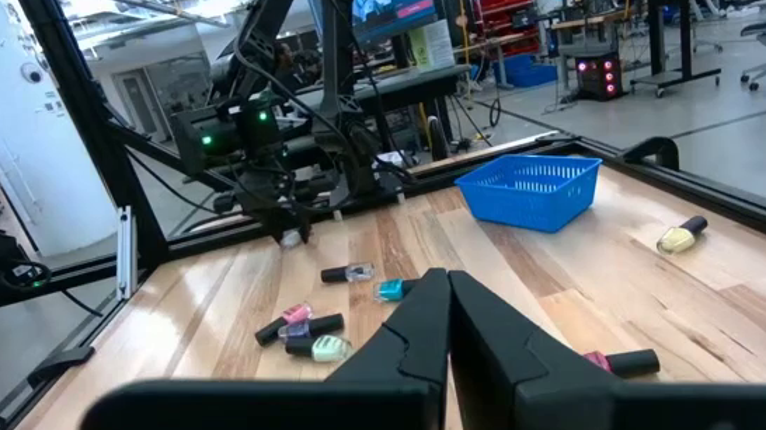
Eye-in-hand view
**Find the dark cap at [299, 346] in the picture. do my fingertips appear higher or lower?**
higher

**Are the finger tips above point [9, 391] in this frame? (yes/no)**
yes

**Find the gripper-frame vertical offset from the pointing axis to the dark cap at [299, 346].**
down by 206 mm

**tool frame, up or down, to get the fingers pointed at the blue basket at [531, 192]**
down

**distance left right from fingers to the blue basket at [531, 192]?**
right by 127 mm

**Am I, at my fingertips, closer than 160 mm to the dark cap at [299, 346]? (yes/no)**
no

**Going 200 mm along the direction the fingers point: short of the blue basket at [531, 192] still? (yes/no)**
yes

